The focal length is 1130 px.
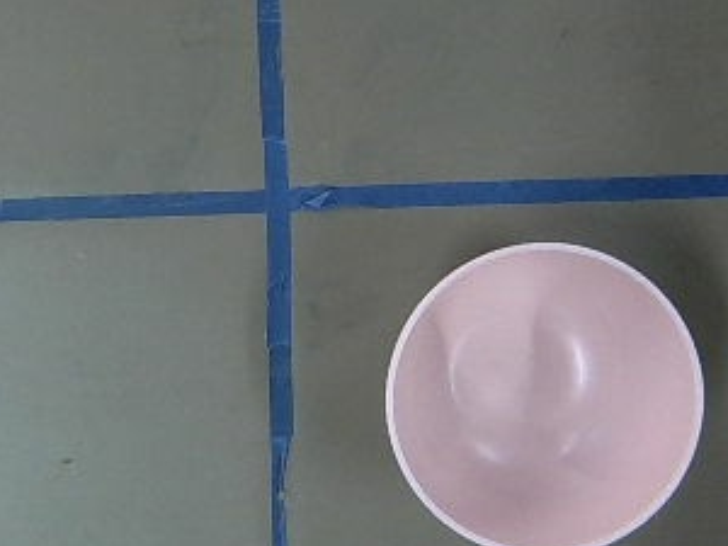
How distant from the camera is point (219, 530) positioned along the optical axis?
48.3 centimetres

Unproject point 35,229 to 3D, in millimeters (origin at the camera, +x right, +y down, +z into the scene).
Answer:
(-138, -18, 461)

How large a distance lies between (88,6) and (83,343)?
14.2cm

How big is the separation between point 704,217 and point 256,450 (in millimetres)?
212

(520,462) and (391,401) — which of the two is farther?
(520,462)

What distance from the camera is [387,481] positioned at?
1.609ft

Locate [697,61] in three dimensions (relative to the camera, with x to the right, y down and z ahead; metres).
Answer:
(0.138, -0.088, 0.484)

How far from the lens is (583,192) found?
1.596 feet

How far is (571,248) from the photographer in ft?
1.49

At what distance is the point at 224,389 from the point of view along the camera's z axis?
47.7cm

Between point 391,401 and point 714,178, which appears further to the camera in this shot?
point 714,178

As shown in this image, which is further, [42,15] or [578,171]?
[578,171]

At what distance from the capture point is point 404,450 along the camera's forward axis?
0.46 m

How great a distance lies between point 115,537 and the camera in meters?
0.48

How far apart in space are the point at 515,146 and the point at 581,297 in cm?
6.7

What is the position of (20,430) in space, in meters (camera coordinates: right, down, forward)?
(-0.145, 0.067, 0.469)

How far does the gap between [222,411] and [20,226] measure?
11.5 centimetres

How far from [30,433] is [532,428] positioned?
0.696 ft

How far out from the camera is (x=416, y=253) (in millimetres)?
482

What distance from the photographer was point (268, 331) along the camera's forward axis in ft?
1.56

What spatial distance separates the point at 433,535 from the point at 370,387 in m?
0.07
